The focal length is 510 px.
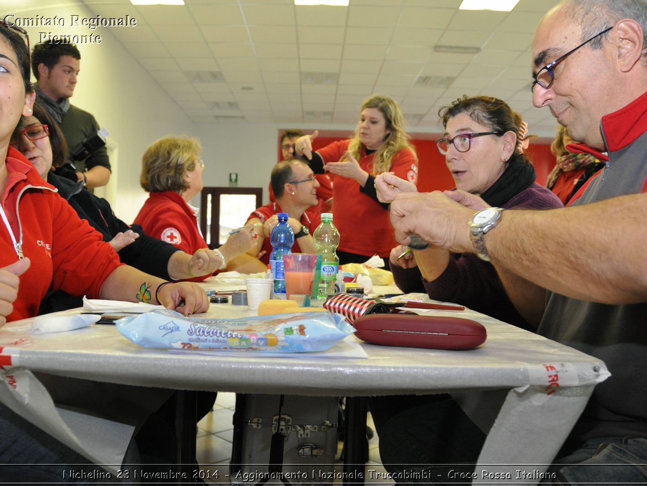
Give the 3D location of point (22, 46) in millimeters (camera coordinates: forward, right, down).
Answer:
(1157, -698, -456)

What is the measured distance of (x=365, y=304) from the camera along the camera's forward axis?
94 centimetres

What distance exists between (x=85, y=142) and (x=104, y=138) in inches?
5.3

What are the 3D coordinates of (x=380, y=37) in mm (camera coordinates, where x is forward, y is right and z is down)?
(5855, 656, -2363)

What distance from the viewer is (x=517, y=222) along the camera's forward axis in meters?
0.81

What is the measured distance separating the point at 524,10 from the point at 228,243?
443 centimetres

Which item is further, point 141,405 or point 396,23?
point 396,23

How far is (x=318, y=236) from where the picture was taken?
240 centimetres

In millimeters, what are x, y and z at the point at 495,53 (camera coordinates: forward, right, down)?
(6260, 2101, -2321)

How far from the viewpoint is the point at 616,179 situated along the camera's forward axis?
3.14 feet

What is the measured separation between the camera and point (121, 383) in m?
0.68

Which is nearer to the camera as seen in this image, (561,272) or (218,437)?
(561,272)

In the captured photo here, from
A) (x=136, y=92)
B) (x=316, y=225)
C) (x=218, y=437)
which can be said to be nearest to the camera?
(x=218, y=437)

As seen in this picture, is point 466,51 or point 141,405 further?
point 466,51

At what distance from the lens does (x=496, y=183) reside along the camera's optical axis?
170 cm

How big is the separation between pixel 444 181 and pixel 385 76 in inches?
148

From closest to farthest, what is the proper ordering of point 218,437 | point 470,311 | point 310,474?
1. point 470,311
2. point 310,474
3. point 218,437

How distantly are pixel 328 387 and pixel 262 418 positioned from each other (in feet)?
3.17

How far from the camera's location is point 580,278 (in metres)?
0.72

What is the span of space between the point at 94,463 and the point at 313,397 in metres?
0.83

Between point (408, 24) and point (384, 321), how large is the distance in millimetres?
5453

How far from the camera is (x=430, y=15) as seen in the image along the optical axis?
17.4ft

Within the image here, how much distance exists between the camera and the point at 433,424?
1.02 metres
